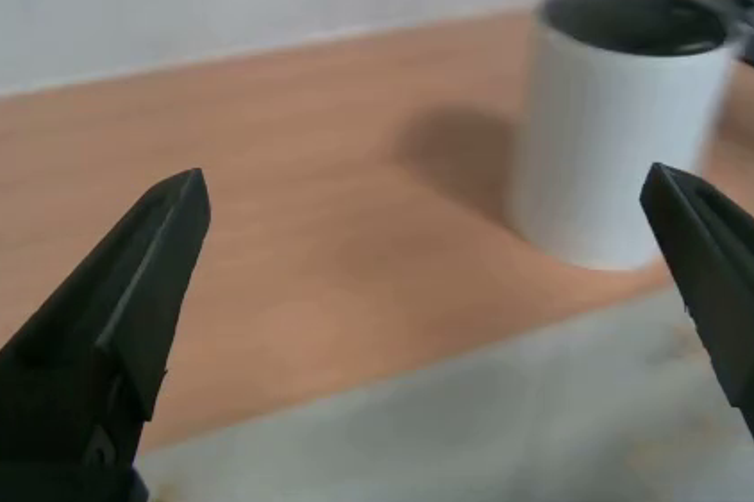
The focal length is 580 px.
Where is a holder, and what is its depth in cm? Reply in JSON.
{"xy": [622, 134], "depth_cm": 41.7}
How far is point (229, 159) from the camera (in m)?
0.645
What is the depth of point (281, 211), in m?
0.572
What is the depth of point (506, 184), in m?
0.599
